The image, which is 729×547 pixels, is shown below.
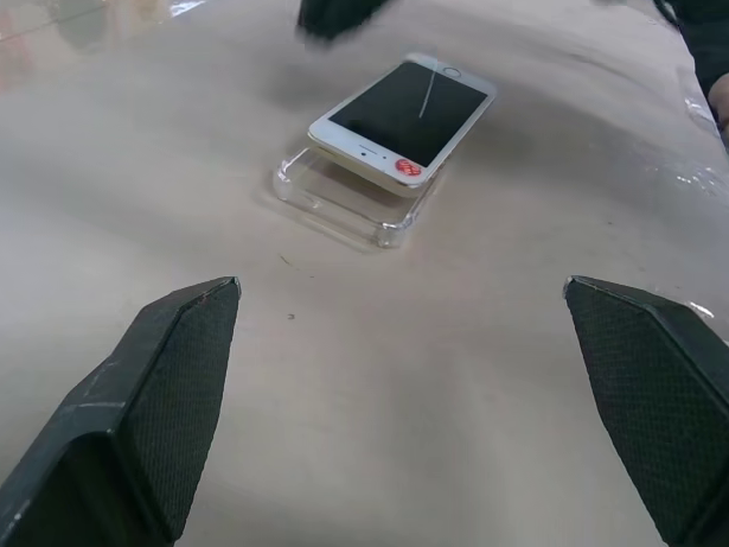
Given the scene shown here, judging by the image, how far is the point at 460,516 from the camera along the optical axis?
0.380 feet

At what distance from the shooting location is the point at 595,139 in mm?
269

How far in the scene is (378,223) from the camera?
189 millimetres

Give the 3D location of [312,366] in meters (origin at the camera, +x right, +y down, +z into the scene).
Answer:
(-0.015, 0.027, 0.138)

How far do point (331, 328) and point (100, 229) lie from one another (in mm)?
85

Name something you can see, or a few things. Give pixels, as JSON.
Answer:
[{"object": "clear plastic phone case", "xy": [339, 204]}]

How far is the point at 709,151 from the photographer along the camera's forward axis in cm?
29.1

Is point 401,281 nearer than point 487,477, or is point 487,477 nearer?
point 487,477

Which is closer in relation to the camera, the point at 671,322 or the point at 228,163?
the point at 671,322

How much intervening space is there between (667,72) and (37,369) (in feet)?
1.49

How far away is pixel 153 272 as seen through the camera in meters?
0.15

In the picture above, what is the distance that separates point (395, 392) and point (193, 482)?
0.07 meters

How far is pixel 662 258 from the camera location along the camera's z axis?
20.5cm

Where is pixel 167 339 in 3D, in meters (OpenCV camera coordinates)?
(-0.028, 0.010, 0.067)

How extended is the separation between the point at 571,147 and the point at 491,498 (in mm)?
205

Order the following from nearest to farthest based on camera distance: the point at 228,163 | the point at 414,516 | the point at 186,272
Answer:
1. the point at 414,516
2. the point at 186,272
3. the point at 228,163

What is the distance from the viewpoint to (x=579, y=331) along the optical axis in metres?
0.10

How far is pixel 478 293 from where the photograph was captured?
17.1 centimetres
